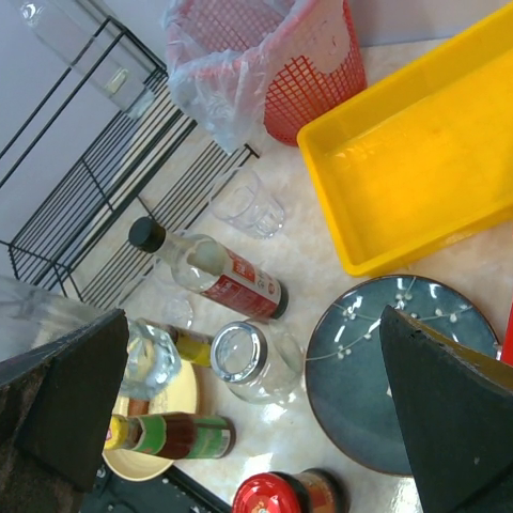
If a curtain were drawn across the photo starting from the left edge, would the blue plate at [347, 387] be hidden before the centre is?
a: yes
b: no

b

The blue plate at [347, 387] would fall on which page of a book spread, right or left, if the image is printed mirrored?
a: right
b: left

b

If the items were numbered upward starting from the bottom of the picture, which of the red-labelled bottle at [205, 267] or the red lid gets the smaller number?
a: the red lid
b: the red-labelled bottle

a

